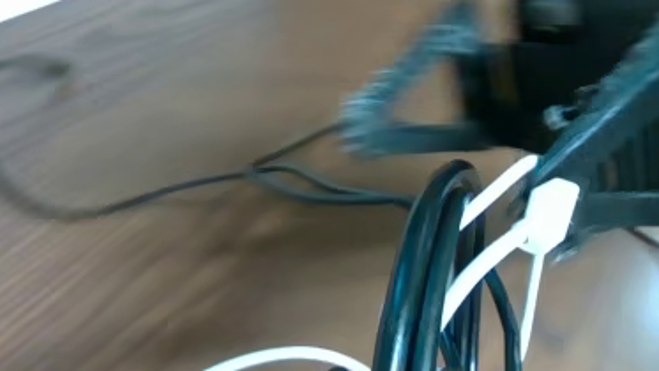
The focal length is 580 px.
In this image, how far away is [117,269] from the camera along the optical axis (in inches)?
15.05

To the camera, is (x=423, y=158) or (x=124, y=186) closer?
(x=124, y=186)

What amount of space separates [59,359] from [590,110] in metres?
0.310

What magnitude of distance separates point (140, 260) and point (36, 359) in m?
0.084

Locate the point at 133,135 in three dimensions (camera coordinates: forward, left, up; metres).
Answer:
(0.485, 0.156, 0.040)

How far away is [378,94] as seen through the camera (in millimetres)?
219

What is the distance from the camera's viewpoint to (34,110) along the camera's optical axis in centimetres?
48.8

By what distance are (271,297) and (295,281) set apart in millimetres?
22

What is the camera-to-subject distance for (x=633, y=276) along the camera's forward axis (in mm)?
450

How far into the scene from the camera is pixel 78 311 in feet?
1.164

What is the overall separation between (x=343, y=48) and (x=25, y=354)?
0.450 meters

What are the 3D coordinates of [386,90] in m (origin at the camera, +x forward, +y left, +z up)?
(0.219, -0.022, 0.036)

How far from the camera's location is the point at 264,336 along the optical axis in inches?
14.15

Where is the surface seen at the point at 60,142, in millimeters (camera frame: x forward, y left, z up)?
(464, 203, 33)

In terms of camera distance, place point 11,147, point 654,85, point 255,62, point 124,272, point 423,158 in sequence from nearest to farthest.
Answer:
1. point 654,85
2. point 124,272
3. point 11,147
4. point 423,158
5. point 255,62

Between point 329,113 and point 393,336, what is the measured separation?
1.567 ft

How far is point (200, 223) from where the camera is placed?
16.62 inches

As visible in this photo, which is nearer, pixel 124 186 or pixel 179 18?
pixel 124 186

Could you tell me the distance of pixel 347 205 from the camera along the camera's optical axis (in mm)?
461

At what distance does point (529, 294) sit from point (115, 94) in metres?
0.384

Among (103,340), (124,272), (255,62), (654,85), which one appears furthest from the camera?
(255,62)

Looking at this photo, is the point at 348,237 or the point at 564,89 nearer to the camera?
the point at 564,89

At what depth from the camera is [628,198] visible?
0.470 ft
